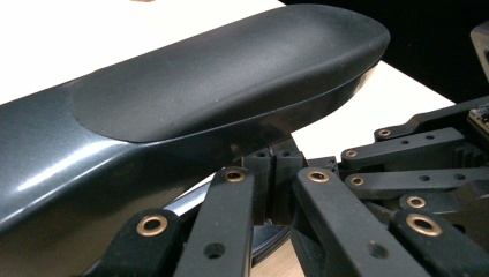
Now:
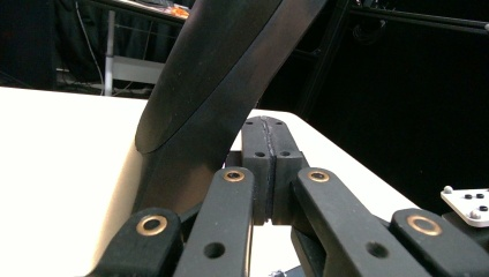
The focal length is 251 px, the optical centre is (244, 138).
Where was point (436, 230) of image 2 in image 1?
on the gripper
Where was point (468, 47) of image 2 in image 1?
out of view
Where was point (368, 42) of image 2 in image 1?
out of view
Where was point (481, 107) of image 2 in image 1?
out of view
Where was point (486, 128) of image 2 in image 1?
out of view
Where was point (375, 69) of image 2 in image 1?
out of view
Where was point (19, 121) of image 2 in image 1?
out of view
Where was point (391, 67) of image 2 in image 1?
out of view
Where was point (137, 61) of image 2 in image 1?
out of view
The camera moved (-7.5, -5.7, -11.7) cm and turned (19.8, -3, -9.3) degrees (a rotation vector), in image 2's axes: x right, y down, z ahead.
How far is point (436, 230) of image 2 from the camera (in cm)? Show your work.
Match in image 1: it moves with the camera, so can't triangulate
Estimated depth ≈ 5.5 cm
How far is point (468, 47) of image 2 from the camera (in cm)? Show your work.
Match in image 1: out of view, so can't triangulate
Estimated depth ≈ 85.0 cm
